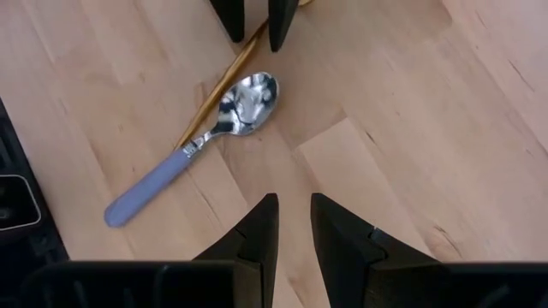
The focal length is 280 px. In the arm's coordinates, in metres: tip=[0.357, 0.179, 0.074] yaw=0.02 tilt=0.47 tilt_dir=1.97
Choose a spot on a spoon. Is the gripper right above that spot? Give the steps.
Spoon: pixel (250, 98)
Where the gripper would land: (310, 192)
Error right in the picture ≈ -0.039 m
Error up in the picture ≈ 0.063 m
Picture right, in the arm's axes = (cos(yaw), sin(yaw)) = (cos(0.02), sin(0.02)) = (1.000, 0.020)
Picture up, in the arm's axes = (-sin(yaw), cos(yaw)) = (-0.020, 1.000)
Move = error right × picture right + error up × picture up = -0.039 × (1.000, 0.020) + 0.063 × (-0.020, 1.000) = (-0.040, 0.062) m
New position = tip + move = (0.357, 0.179) + (-0.040, 0.062) = (0.317, 0.241) m
Length of the move = √((-0.040)² + 0.062²) = 0.074 m
Lined up (within 0.02 m)? 0.074 ≥ 0.02, so no
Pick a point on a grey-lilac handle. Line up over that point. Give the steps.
Grey-lilac handle: pixel (132, 201)
Where the gripper would land: (310, 192)
Error right in the picture ≈ -0.130 m
Error up in the picture ≈ -0.007 m
Picture right, in the arm's axes = (cos(yaw), sin(yaw)) = (cos(0.02), sin(0.02)) = (1.000, 0.020)
Picture up, in the arm's axes = (-sin(yaw), cos(yaw)) = (-0.020, 1.000)
Move = error right × picture right + error up × picture up = -0.130 × (1.000, 0.020) + (-0.007) × (-0.020, 1.000) = (-0.130, -0.010) m
New position = tip + move = (0.357, 0.179) + (-0.130, -0.010) = (0.227, 0.169) m
Length of the move = √((-0.130)² + (-0.010)²) = 0.130 m
Lined up before moving (within 0.02 m)? 0.130 ≥ 0.02, so no
